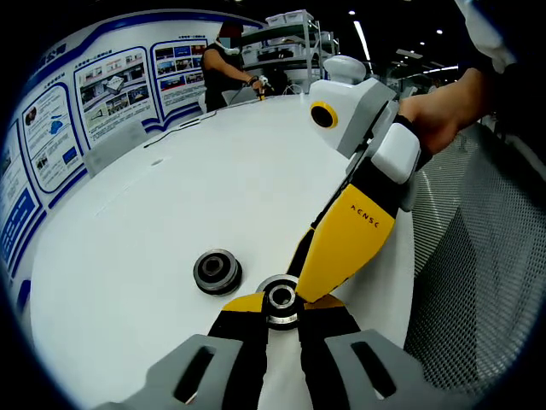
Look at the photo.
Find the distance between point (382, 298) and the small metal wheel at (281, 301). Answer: 8.7 cm
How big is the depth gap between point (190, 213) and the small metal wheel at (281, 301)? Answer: 10.8 cm
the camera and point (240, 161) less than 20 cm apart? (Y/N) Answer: N
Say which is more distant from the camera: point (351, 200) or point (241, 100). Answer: Point (241, 100)
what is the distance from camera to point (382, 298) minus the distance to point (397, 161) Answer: 5.1 cm
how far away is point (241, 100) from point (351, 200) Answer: 171.8 cm
